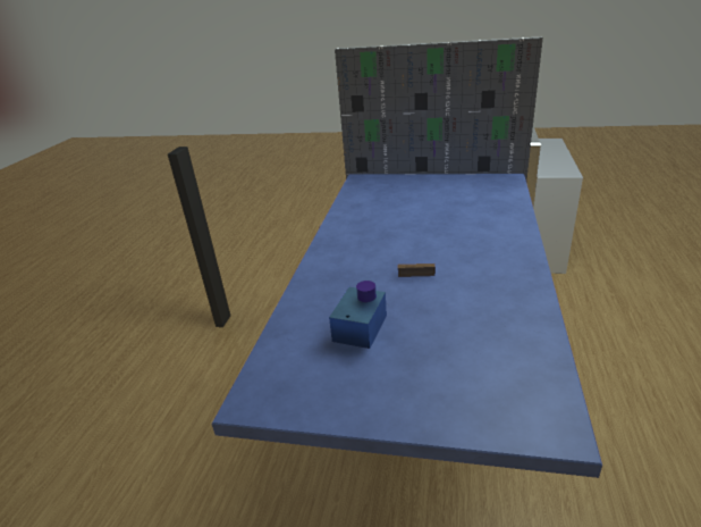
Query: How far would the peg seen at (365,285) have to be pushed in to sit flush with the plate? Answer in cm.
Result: 2.5 cm
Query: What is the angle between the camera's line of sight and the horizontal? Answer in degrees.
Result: 30 deg
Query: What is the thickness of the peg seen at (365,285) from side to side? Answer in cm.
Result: 3.6 cm
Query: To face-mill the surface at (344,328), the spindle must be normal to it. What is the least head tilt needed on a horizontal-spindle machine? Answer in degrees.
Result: 0 deg
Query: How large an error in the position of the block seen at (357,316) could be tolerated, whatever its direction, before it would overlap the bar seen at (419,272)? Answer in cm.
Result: 14.0 cm
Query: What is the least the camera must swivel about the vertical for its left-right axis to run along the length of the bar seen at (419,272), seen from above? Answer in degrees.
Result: 4 deg
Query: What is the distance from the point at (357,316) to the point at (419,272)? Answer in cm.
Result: 24.8 cm
